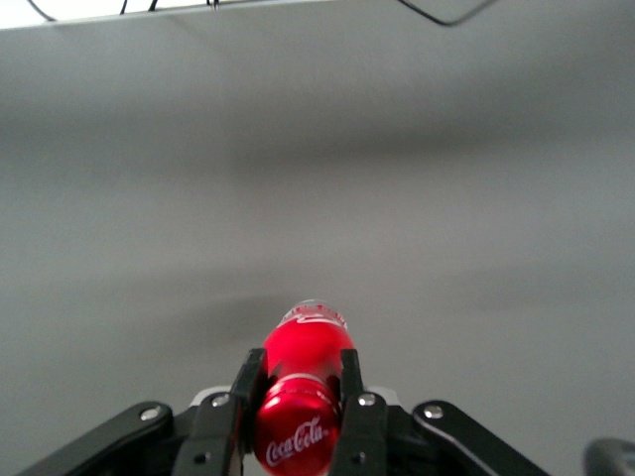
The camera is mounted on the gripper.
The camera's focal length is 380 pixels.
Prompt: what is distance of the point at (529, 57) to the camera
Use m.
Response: About 0.453m from the camera.

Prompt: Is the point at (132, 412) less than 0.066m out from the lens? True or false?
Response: false

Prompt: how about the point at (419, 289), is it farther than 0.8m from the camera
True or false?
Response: false

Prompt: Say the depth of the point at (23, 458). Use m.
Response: Roughly 0.492m.

